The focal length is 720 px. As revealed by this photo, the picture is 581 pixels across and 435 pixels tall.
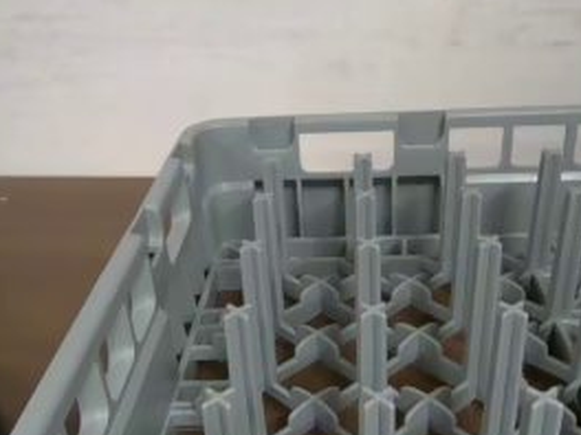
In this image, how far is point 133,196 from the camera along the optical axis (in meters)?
0.628

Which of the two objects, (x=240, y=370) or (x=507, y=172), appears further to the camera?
(x=507, y=172)

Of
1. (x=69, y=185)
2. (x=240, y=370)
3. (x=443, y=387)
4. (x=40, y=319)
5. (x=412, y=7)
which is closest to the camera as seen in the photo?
(x=240, y=370)

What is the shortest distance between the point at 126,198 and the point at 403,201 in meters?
0.264

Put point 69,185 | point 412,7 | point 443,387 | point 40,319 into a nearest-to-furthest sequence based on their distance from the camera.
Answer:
1. point 443,387
2. point 40,319
3. point 412,7
4. point 69,185

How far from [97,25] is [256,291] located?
13.16 inches

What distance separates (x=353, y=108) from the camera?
24.11 inches

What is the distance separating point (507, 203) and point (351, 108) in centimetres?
19.4

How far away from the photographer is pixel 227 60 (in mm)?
610

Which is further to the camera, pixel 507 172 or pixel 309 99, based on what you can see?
pixel 309 99

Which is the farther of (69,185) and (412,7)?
(69,185)

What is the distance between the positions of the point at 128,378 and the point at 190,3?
0.387 meters

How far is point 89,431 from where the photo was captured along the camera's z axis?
25.0 cm

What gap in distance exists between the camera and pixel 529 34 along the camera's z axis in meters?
0.566

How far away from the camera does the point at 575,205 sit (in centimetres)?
38.6

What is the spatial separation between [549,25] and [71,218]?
41.1 centimetres

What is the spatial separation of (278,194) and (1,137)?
33.6cm

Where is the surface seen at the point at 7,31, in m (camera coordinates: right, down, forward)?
(-0.245, -0.160, 0.627)

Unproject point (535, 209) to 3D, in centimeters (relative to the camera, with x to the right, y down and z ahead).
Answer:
(15.1, -0.4, 44.1)

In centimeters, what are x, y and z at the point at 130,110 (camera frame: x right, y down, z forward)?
(-14.2, -9.4, 64.3)

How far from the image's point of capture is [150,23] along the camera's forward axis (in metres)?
0.606

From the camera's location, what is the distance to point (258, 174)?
0.476 metres

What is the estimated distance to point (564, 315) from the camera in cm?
38.8
